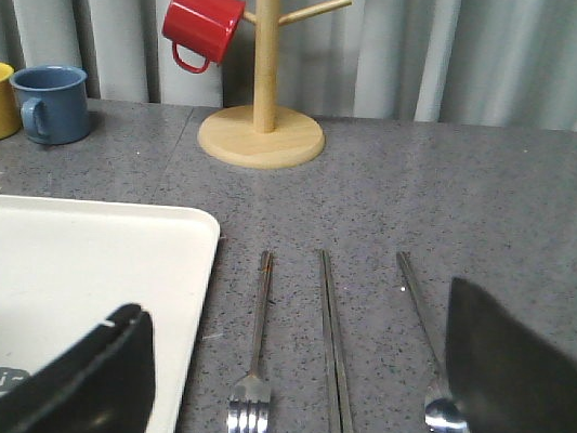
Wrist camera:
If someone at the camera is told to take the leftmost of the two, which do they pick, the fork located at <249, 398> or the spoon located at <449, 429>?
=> the fork
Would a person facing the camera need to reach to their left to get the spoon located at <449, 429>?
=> yes
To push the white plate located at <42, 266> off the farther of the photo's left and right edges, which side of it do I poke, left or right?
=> left
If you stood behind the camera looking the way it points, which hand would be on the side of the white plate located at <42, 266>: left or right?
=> left
